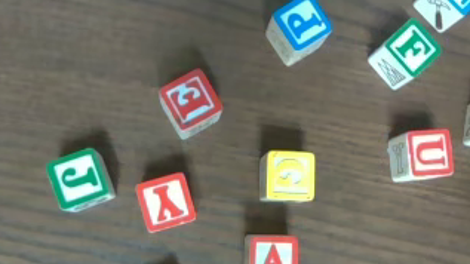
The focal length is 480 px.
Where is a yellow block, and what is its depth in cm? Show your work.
Pixel: (289, 165)
Opposite edges: (266, 176), (315, 176)
Size in the image = 315 − 266 = 49 px
True size ≈ 3.1 cm
Distance from the camera = focal length × true size / size in the image = 480 × 3.1 / 49 = 30.4 cm
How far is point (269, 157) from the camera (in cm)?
30.0
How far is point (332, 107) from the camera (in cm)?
33.8
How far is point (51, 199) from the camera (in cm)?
31.3
